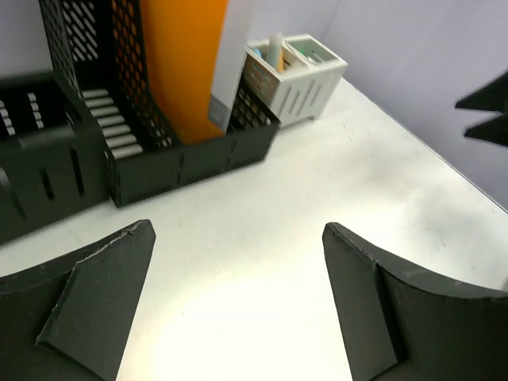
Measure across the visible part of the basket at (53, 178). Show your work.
Physical size ~ 16.3 cm
Edge pixels: (53, 73), (53, 221)
Apparent size = 221 - 73 = 148 px
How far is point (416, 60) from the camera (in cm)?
73.7
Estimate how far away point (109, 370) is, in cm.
10.7
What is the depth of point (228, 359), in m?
0.333
